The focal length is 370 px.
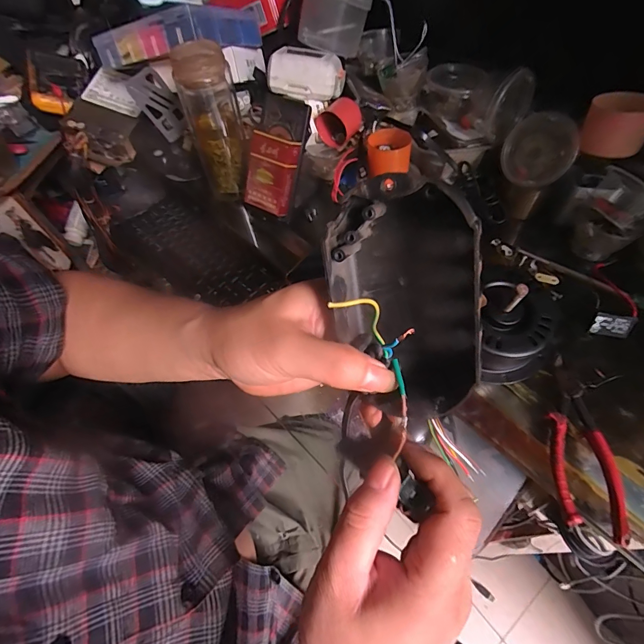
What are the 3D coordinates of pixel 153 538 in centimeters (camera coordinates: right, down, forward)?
(-13.1, 16.8, 29.0)

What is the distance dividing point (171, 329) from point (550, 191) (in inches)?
18.59

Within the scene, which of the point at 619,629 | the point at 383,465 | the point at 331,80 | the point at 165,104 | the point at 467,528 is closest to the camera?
the point at 467,528

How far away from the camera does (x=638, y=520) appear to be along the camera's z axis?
0.302 m

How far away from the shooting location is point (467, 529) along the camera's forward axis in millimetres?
182

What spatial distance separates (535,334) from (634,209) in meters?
0.212

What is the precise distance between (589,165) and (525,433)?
320 mm

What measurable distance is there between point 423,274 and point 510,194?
35.6cm

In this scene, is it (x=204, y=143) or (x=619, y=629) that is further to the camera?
(x=619, y=629)

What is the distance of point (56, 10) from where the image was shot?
72.3 centimetres

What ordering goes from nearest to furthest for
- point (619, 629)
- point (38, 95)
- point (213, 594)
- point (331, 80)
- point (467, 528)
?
point (467, 528), point (213, 594), point (331, 80), point (38, 95), point (619, 629)

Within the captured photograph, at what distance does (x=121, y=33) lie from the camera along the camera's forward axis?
0.476 metres

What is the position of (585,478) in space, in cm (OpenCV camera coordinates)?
(22.7, 13.5, 32.2)

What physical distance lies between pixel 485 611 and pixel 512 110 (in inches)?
44.08

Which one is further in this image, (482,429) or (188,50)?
(188,50)

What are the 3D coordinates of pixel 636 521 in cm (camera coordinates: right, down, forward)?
(25.4, 16.1, 30.2)

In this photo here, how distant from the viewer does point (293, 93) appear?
47.5cm

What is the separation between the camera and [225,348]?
8.67 inches

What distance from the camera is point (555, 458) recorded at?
1.041 ft

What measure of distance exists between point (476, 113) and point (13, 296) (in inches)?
20.98

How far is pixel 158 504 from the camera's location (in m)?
0.327

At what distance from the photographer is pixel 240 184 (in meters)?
0.531

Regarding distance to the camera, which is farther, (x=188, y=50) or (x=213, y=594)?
(x=188, y=50)
